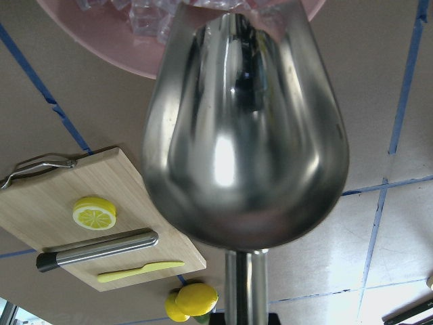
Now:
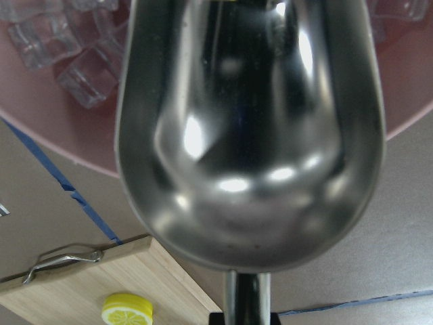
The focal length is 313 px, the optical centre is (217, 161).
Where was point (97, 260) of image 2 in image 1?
[71, 166]
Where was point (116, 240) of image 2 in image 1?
[88, 150]
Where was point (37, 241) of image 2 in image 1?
[16, 150]
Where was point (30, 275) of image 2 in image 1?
[7, 181]
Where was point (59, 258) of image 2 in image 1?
[36, 165]
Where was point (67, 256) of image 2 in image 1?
[44, 163]
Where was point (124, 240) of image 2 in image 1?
[95, 150]
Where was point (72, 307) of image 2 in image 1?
[45, 211]
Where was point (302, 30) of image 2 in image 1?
out of view
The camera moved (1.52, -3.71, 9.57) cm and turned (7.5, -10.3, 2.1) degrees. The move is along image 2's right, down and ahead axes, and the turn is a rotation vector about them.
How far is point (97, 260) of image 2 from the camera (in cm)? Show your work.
Same point in image 1: (71, 166)
Lens distortion: small
Without the rotation = (71, 166) rotated by (-7.5, 10.3, -2.1) degrees = (135, 210)
Parallax in y = 210 − 260 = -50 px
Pixels from centre = 210 − 161 = 49 px
Depth = (focal length × move down − pixels from centre × move ahead) / parallax = (313 × (-3.71) − 49 × 9.57) / (-50) = (-1161.23 − 468.93) / (-50) = -1630.16 / (-50) = 32.6 cm
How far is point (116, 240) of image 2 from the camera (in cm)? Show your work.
Same point in image 1: (88, 150)
Lens distortion: small
Without the rotation = (88, 150) rotated by (-7.5, 10.3, -2.1) degrees = (150, 194)
Parallax in y = 194 − 240 = -46 px
Pixels from centre = 194 − 161 = 33 px
Depth = (focal length × move down − pixels from centre × move ahead) / parallax = (313 × (-3.71) − 33 × 9.57) / (-46) = (-1161.23 − 315.81) / (-46) = -1477.04 / (-46) = 32.1 cm
